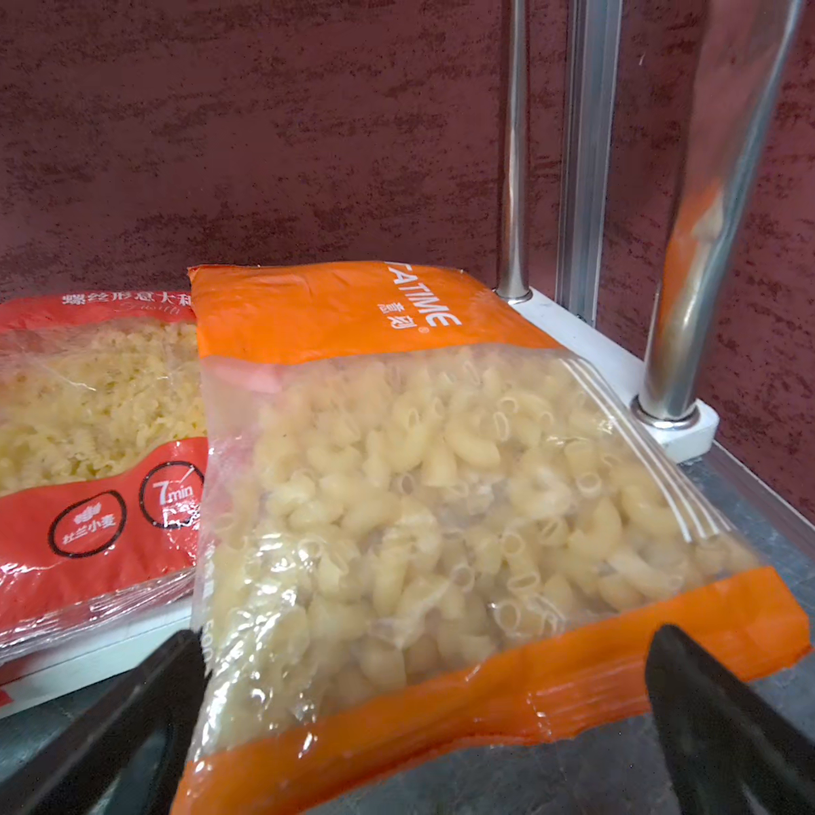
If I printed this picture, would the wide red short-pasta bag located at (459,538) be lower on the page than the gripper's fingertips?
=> no
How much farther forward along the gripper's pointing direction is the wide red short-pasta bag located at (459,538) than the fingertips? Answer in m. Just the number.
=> 0.041
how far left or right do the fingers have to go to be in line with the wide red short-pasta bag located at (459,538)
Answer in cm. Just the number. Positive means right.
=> 1.4
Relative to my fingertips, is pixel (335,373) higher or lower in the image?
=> higher
